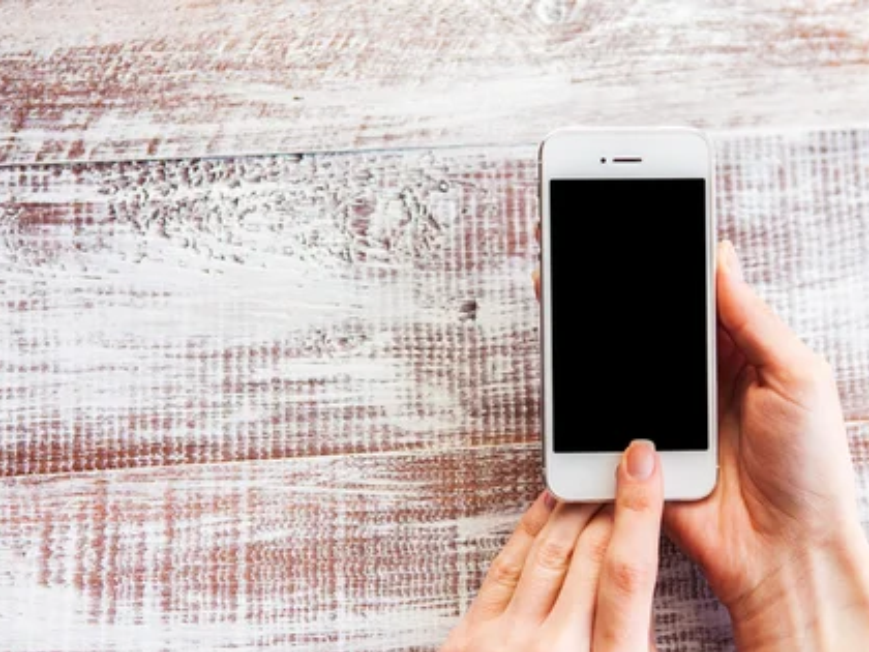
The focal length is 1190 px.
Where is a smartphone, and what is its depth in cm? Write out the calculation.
Pixel: (630, 307)
Endpoints: (613, 497), (625, 129)
Size in the image = sqrt((625 - 613)^2 + (497 - 129)^2) = 368 px
Actual size ≈ 12.2 cm
Distance from the camera = focal length * actual size / size in the image = 1190 * 12.2 / 368 = 39.5 cm
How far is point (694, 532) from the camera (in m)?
0.406
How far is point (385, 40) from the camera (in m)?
0.432
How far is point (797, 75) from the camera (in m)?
0.440
